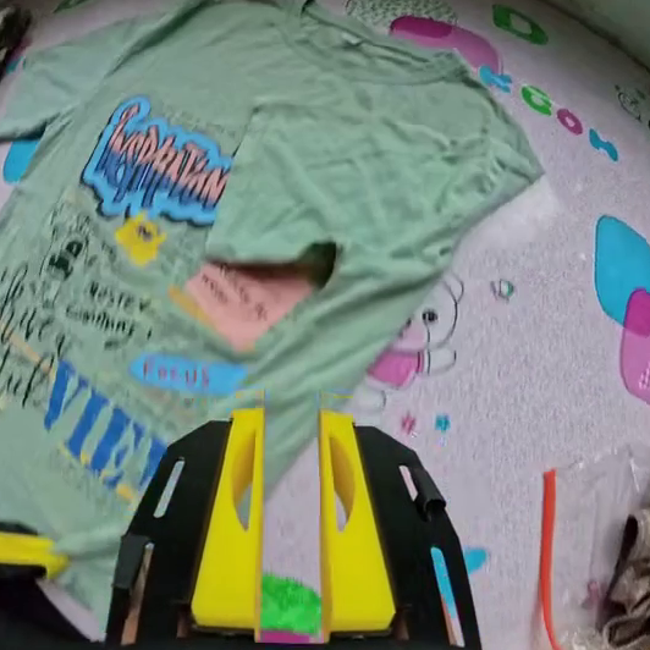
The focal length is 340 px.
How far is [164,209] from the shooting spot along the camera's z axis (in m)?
0.320

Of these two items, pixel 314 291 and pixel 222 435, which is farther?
pixel 314 291

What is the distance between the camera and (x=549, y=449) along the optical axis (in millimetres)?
307

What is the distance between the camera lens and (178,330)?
30.3 centimetres

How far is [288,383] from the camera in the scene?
0.293 metres

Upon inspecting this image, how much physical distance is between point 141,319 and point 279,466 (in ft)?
0.632

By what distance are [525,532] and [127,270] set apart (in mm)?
504

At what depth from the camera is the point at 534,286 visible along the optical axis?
1.066ft

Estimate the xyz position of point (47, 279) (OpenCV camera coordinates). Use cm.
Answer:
(-30.1, -6.8, 30.6)

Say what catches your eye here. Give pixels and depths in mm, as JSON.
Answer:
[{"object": "pink patterned sheet", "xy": [539, 325], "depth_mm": 320}, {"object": "red strip", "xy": [547, 557], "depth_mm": 292}, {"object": "light green short-sleeve shirt", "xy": [343, 154], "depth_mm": 334}]

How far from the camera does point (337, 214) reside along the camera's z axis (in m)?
0.325

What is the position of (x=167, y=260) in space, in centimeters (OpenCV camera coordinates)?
(-14.8, -6.7, 31.2)

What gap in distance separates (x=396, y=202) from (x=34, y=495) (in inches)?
20.12

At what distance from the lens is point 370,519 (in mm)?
71

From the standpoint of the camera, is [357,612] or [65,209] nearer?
[357,612]

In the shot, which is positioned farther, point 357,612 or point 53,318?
point 53,318

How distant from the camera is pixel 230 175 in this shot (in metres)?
0.327

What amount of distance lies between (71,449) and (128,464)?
75mm
